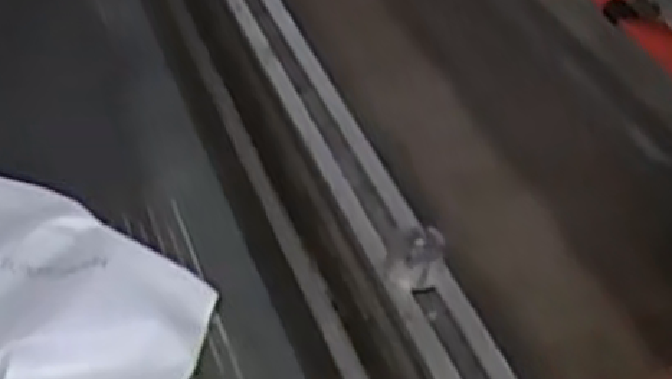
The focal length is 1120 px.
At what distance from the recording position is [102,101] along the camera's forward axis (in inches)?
42.90

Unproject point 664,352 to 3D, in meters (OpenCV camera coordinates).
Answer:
(0.501, 0.249, 1.754)

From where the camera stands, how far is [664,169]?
1.89m

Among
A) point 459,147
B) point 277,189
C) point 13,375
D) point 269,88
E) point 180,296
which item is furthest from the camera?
point 459,147

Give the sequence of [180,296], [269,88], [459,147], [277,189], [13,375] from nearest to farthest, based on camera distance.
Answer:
1. [13,375]
2. [180,296]
3. [277,189]
4. [269,88]
5. [459,147]

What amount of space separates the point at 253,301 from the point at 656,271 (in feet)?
4.15

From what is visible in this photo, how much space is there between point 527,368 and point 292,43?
0.93m

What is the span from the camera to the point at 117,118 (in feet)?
3.54

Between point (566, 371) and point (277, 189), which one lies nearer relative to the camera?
point (277, 189)

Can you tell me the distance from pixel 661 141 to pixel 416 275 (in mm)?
1258

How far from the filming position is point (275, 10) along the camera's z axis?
971 millimetres

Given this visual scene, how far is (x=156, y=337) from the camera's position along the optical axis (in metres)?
0.70

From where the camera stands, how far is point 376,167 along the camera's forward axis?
869 millimetres

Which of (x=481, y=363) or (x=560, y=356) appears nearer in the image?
(x=481, y=363)

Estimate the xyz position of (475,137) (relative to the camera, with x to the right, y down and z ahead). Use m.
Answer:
(0.219, -0.081, 1.784)

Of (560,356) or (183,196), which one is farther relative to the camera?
(560,356)

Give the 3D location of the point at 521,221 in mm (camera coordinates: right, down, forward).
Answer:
(295, 51, 1813)

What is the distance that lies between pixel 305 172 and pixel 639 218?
1.15m

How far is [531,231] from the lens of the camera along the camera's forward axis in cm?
181.5

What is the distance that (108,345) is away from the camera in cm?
68.2

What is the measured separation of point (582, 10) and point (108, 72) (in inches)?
38.20

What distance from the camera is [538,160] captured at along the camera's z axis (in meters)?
1.83

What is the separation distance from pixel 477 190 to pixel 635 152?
294mm
